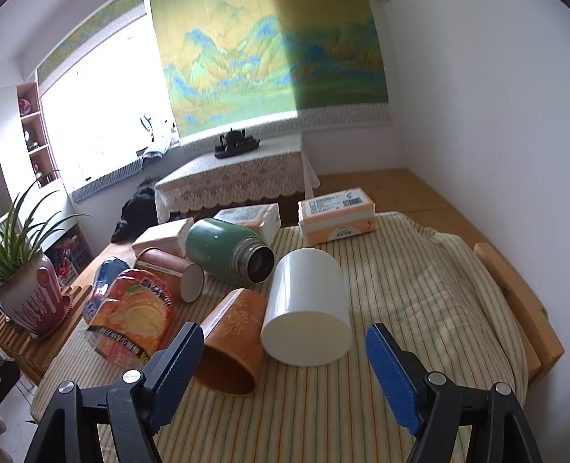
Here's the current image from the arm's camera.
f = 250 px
Relative to the camera, the orange cup at (233, 343) sits at a depth of 173 millimetres.
In this photo, of the bench at (426, 302) and the green flask at (227, 250), the one closer to the camera is the bench.
Straight-line distance, the orange cup at (233, 343) to the bench at (426, 302): 200 millimetres.
Relative to the camera, pixel (242, 125) sits at a depth of 1619 millimetres.
Depth comparison of the white cup at (307, 308) and pixel (85, 361): the farther is pixel (85, 361).
The white cup at (307, 308) and pixel (294, 269) sit about 57 millimetres from each other.
The distance from the camera to pixel (363, 337) is 223 millimetres.
Measured from the camera, pixel (354, 386) is 178 millimetres away.
